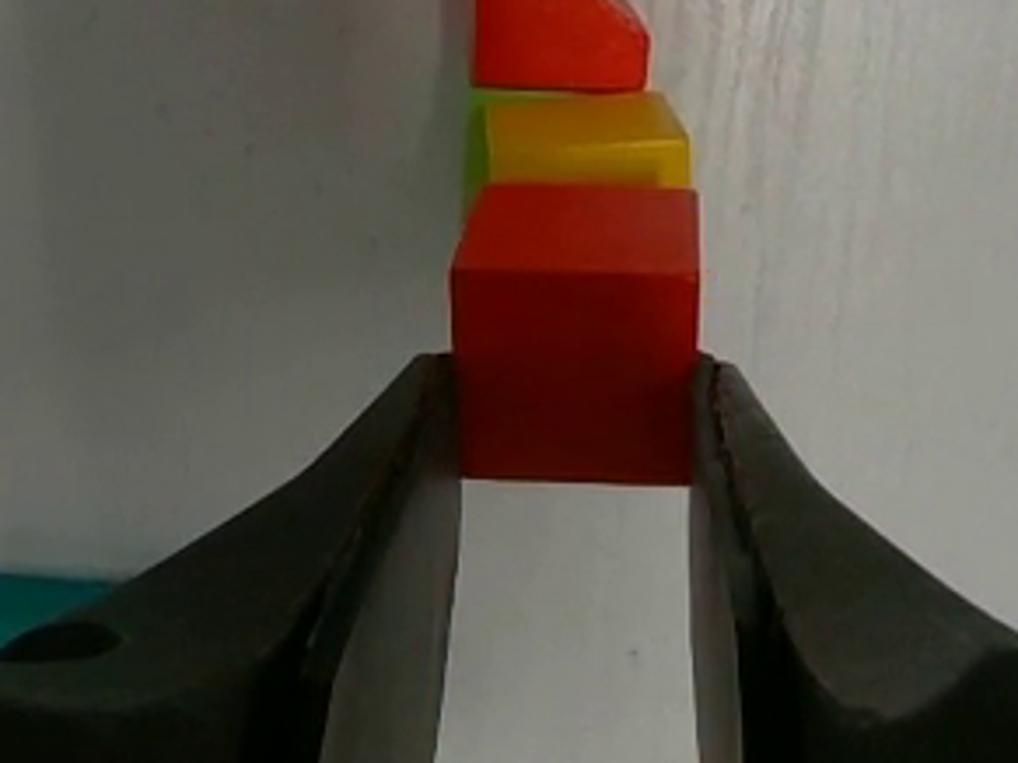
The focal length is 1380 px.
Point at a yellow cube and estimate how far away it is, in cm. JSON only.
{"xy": [578, 141], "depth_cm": 17.6}
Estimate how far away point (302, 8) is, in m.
0.208
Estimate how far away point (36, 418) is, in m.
0.226
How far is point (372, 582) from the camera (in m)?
0.089
